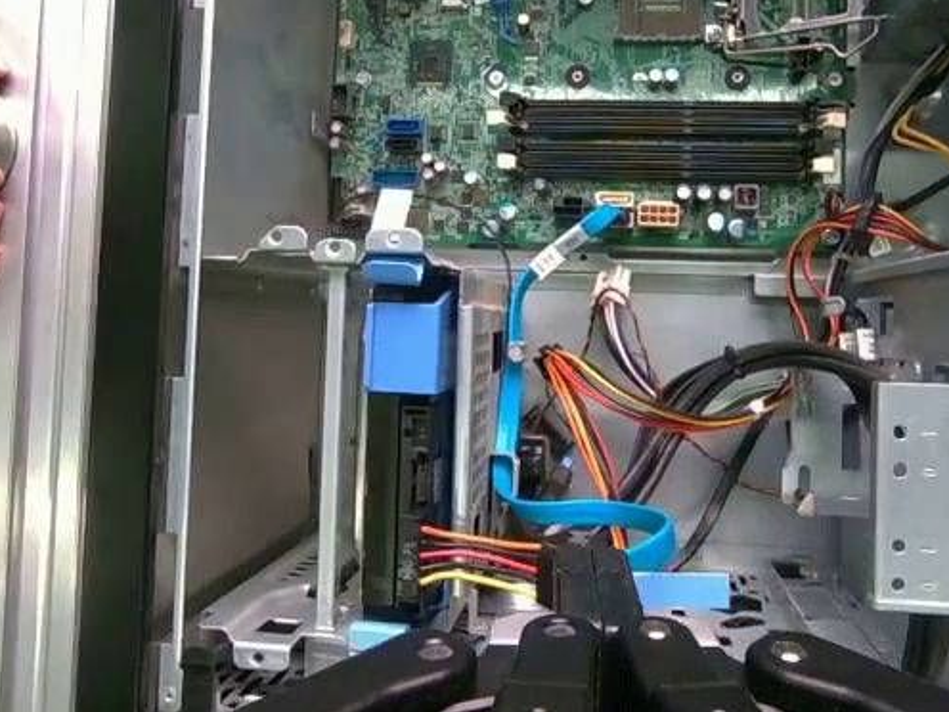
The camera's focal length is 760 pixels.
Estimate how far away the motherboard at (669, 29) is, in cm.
35.3
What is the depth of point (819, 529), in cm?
35.2
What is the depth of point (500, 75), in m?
0.36
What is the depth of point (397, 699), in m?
0.09
